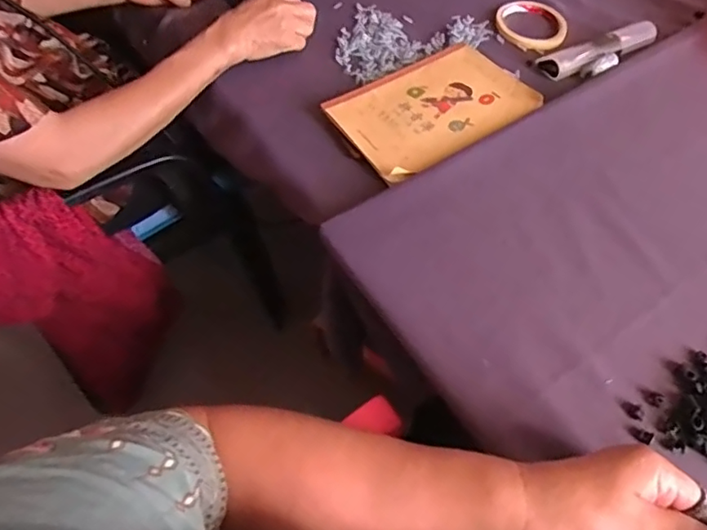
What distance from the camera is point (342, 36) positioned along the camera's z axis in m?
0.713

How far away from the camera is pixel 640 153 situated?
54.5 cm

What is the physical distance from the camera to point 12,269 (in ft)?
2.004

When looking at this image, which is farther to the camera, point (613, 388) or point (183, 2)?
point (183, 2)

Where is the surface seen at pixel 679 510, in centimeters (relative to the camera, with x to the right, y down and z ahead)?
(19.6, 14.7, 32.6)

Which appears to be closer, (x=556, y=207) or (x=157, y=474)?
(x=157, y=474)

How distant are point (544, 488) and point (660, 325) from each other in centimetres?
20.9

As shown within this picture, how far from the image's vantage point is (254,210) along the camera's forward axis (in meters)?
0.880

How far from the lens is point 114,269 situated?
2.340 ft

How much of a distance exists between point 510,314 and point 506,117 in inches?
9.98

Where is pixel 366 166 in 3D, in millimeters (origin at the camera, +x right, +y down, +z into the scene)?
(16, -105, 586)

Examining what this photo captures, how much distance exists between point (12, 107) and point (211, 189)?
294 mm

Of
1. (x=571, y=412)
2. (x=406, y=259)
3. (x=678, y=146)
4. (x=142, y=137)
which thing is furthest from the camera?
(x=142, y=137)

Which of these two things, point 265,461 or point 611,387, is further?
point 611,387

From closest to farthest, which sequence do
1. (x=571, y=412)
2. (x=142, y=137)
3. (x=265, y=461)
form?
(x=265, y=461) < (x=571, y=412) < (x=142, y=137)

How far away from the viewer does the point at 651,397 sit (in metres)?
0.411

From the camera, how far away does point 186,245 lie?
2.751 ft

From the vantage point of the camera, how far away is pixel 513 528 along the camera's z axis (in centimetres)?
31.8

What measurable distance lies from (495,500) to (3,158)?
511 mm

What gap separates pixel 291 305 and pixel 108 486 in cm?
77.9

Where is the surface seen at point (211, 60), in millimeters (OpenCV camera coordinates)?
(-157, -232, 636)

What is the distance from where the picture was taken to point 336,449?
0.349m

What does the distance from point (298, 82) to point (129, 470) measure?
49.7 centimetres
